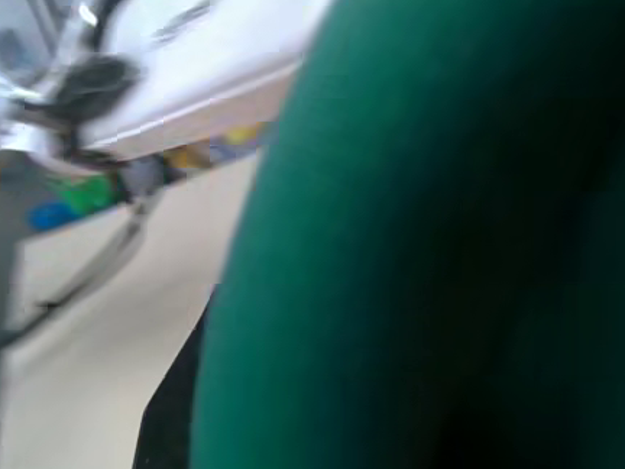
- distance from camera to point (262, 307) (metres): 0.056
- depth at point (619, 18) (metres): 0.055
- est. distance point (336, 55) to point (282, 432) (metres): 0.039
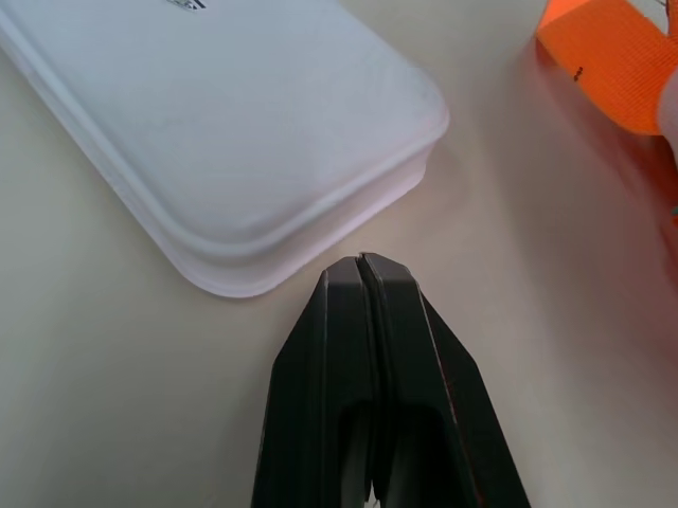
- distance from camera to point (311, 52) (metres): 0.111
- depth at point (375, 341) (metres): 0.064
- est. distance point (405, 284) to point (311, 52) (metres): 0.073
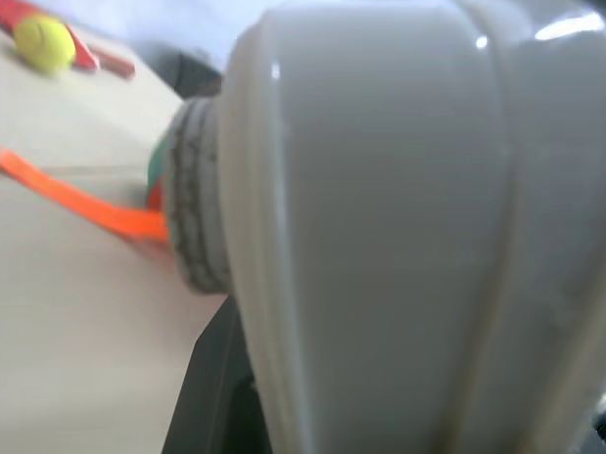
- distance from camera to point (376, 340) (metres): 0.052
- depth at point (42, 191) (metres): 0.286
- est. distance point (40, 185) to point (285, 80) (metres): 0.309
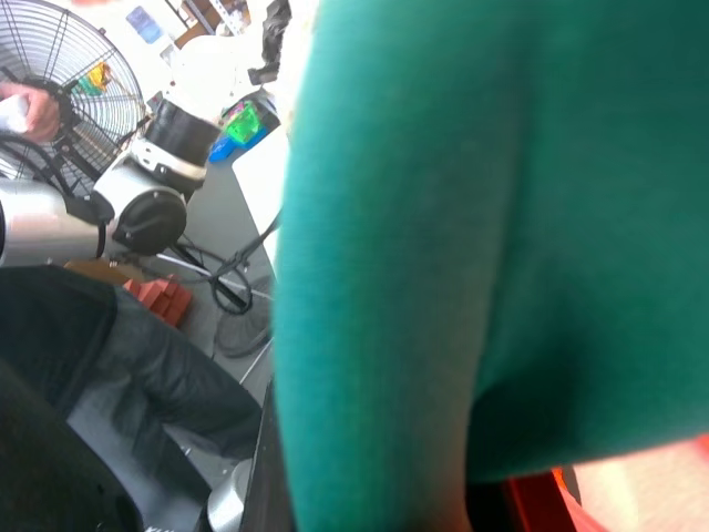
- distance from camera to point (668, 89) (metres): 0.053
- depth at point (704, 246) (metres): 0.055
- est. distance point (114, 403) to point (635, 186) (metres): 0.737
